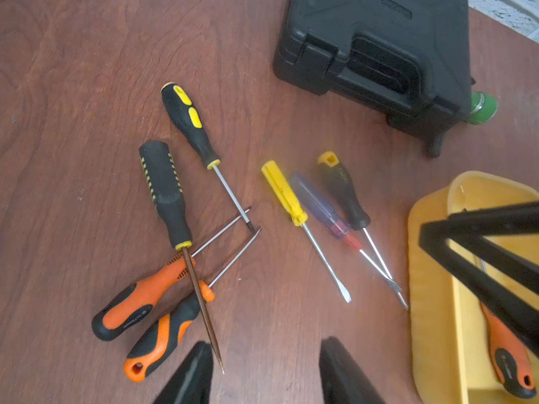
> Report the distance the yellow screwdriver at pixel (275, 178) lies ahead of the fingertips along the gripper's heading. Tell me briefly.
Around 6.7 in forward.
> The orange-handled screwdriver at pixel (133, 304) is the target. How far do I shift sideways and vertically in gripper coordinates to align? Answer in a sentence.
Move 4.0 in to the left and 2.2 in down.
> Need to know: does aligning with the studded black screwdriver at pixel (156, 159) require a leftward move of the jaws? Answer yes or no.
yes
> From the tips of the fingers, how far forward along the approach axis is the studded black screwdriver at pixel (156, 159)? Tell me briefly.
Close to 5.6 in.
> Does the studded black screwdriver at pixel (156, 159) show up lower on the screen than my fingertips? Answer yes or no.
No.
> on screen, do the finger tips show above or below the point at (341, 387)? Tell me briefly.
In the picture, the finger tips are above the point at (341, 387).
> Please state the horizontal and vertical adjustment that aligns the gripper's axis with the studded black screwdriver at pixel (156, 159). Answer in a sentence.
The sideways and vertical offset from the gripper's axis to the studded black screwdriver at pixel (156, 159) is 3.8 in to the left and 1.1 in up.
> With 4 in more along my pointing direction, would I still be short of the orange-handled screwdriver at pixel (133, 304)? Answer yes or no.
no
